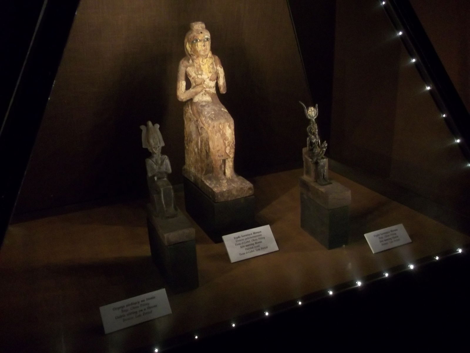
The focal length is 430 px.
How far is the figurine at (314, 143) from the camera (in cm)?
90.5
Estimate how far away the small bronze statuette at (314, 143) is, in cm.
90.5
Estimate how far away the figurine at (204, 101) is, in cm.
97.9
